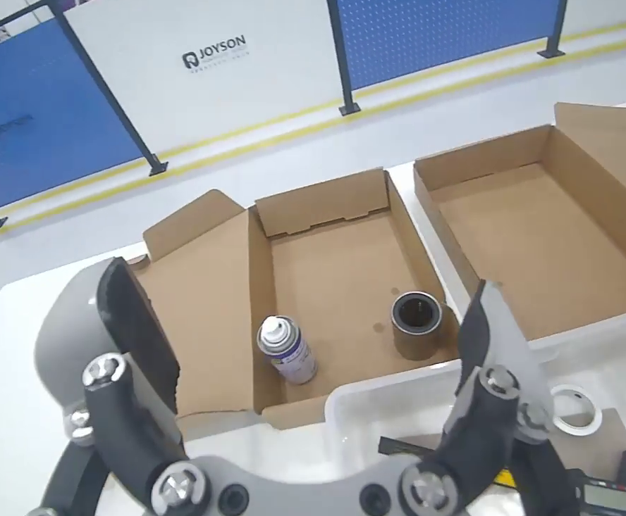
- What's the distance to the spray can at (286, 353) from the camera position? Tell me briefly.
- About 33 centimetres.
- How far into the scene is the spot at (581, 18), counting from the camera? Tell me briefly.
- Around 217 centimetres.
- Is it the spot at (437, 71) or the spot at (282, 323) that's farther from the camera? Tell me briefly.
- The spot at (437, 71), by depth.
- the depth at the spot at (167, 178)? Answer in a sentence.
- That's 231 centimetres.
